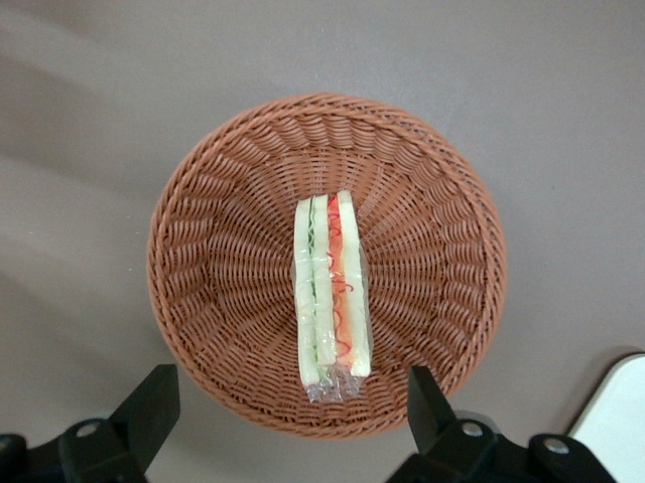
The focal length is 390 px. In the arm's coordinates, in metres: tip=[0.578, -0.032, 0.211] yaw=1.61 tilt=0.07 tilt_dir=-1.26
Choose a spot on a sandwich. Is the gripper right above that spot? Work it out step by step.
Sandwich: pixel (332, 287)
Where the gripper would land: (317, 291)
Gap right in the picture ≈ 0.010 m
Gap up in the picture ≈ 0.002 m
Picture right, in the arm's axes = (cos(yaw), sin(yaw)) = (cos(1.61), sin(1.61)) = (-0.039, 0.999)
Picture up, in the arm's axes = (-sin(yaw), cos(yaw)) = (-0.999, -0.039)
Move = gap right × picture right + gap up × picture up = 0.010 × (-0.039, 0.999) + 0.002 × (-0.999, -0.039) = (-0.002, 0.010) m
New position = tip + move = (0.578, -0.032) + (-0.002, 0.010) = (0.576, -0.022) m
Distance to move = √((-0.002)² + 0.010²) = 0.010 m
Lined up (within 0.02 m)? 0.010 < 0.02, so yes
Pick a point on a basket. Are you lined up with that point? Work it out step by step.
Basket: pixel (223, 273)
Where the gripper would land: (317, 291)
Gap right in the picture ≈ -0.095 m
Gap up in the picture ≈ -0.009 m, after correcting for the viewing angle (in raw pixels, the point is above the landing spot)
Picture right, in the arm's axes = (cos(yaw), sin(yaw)) = (cos(1.61), sin(1.61)) = (-0.039, 0.999)
Picture up, in the arm's axes = (-sin(yaw), cos(yaw)) = (-0.999, -0.039)
Move = gap right × picture right + gap up × picture up = -0.095 × (-0.039, 0.999) + (-0.009) × (-0.999, -0.039) = (0.013, -0.095) m
New position = tip + move = (0.578, -0.032) + (0.013, -0.095) = (0.591, -0.127) m
Distance to move = √(0.013² + (-0.095)²) = 0.096 m
Lined up (within 0.02 m)? 0.096 ≥ 0.02, so no
